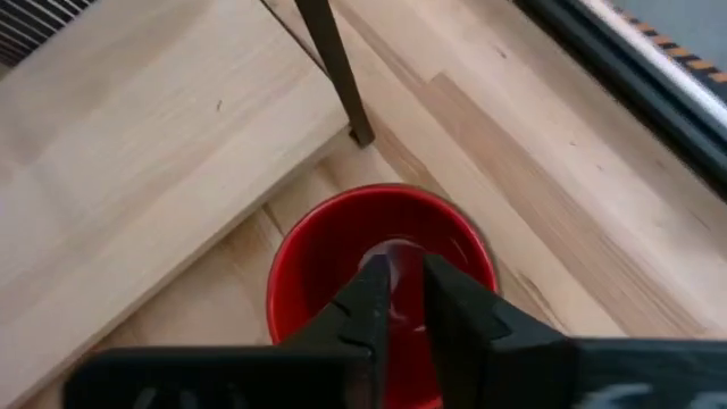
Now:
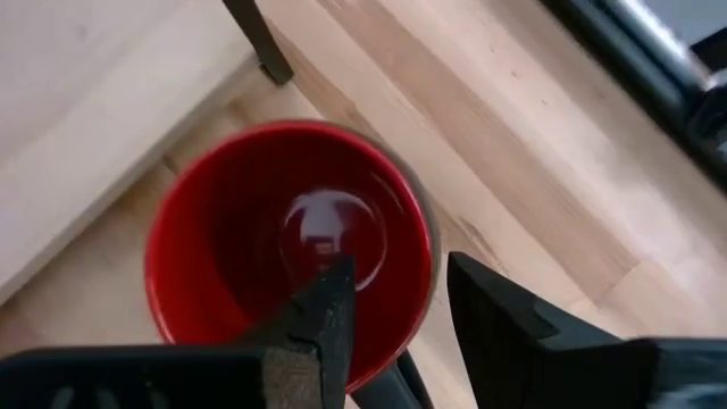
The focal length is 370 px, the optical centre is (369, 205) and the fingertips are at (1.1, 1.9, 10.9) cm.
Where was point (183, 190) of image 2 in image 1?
[292, 243]
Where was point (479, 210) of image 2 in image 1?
[536, 264]
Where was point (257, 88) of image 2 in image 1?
[342, 148]
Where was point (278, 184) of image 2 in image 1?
[363, 236]
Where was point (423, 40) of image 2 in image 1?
[491, 115]
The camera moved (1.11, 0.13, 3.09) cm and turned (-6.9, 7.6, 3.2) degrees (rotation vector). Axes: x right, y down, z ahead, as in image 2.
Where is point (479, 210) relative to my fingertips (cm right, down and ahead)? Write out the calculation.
Same point in image 1: (536, 264)
Lens distortion: small
Corrected for the turn = (536, 264) rotated by (6.9, -7.6, -3.2) degrees = (480, 210)
Shift in x = 480 - 479 = 1 px, too small to triangulate
Depth by eye ≈ 21.6 cm
Right of the camera = (x - centre x) × depth / focal length = (479 - 369) × 21.6 / 370 = 6.4 cm
Down from the camera = (y - centre y) × depth / focal length = (210 - 205) × 21.6 / 370 = 0.3 cm
From the fingertips = (right, down, depth) - fingertips = (6.4, 0.3, 21.6) - (1.1, 1.9, 10.9) = (5.3, -1.6, 10.7) cm
Between the fingers? no
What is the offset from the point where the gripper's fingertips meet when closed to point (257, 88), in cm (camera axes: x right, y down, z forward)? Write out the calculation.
Same point in image 1: (342, 148)
Lens distortion: small
Corrected for the turn = (342, 148) rotated by (6.9, -7.6, -3.2) degrees = (286, 103)
Shift in x = 286 - 257 = 29 px
Pixels from centre = 286 - 369 = -83 px
Depth = (focal length × move right - pixels from centre × move ahead) / shift = (370 × 1.11 - (-83) × 3.09) / 29 = (410.7 - (-256.47)) / 29 = 667.17 / 29 = 23.0 cm
Right of the camera = (x - centre x) × depth / focal length = (257 - 369) × 23.0 / 370 = -7.0 cm
Down from the camera = (y - centre y) × depth / focal length = (88 - 205) × 23.0 / 370 = -7.3 cm
From the fingertips = (right, down, depth) - fingertips = (-7.0, -7.3, 23.0) - (1.1, 1.9, 10.9) = (-8.1, -9.2, 12.1) cm
Between the fingers? no
